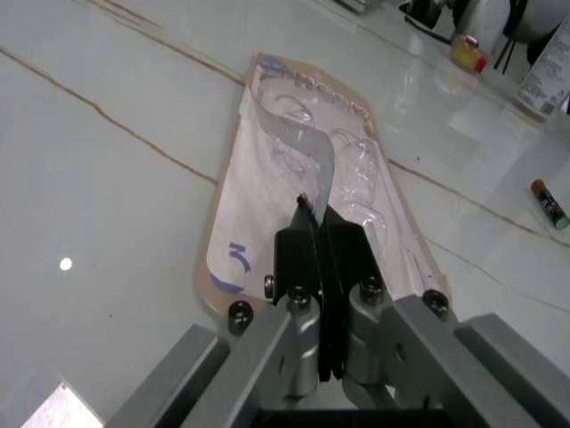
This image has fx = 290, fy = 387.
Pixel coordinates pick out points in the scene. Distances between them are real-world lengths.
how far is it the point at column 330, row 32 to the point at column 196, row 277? About 12.4 in
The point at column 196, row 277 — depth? About 4.5 in
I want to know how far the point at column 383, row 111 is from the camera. About 10.3 in
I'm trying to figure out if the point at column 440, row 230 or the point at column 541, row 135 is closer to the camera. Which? The point at column 440, row 230
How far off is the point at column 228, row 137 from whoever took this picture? About 6.6 in
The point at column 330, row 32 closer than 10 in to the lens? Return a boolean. False
